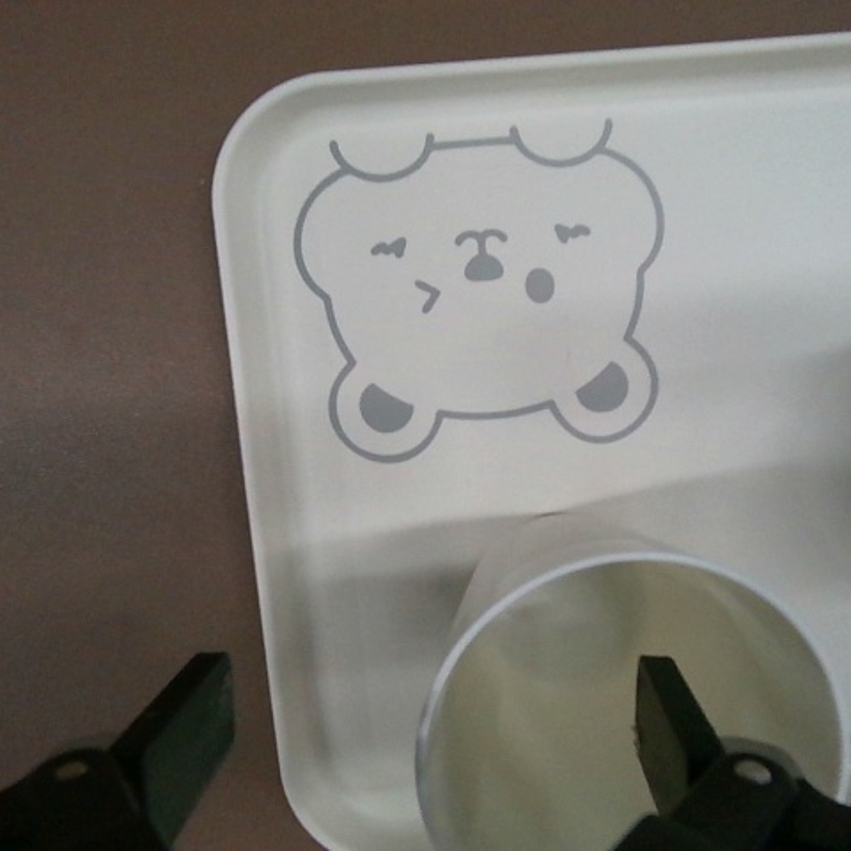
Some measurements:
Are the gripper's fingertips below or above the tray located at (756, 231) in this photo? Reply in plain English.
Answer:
The gripper's fingertips appear below the tray located at (756, 231) in the photo.
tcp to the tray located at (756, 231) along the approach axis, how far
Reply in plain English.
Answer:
Around 1.6 inches to go.
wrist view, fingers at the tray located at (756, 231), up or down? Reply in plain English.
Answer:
Move up in the image.
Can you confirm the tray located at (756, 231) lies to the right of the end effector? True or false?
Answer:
true
